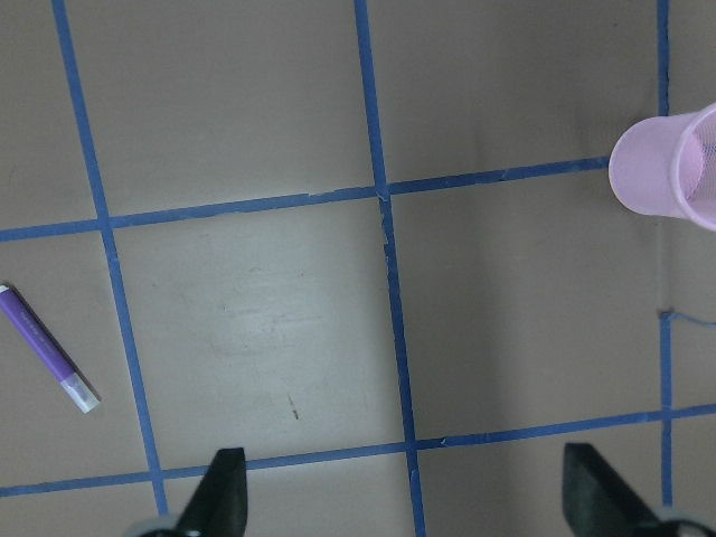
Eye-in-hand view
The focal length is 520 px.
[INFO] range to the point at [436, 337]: 18.5 in.
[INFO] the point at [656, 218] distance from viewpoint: 17.8 in.
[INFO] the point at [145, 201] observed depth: 17.5 in.
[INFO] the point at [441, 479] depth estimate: 19.5 in.
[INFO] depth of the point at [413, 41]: 16.6 in.
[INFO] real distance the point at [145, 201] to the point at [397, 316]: 9.4 in.
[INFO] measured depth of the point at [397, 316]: 18.3 in.
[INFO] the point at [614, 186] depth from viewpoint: 17.2 in.
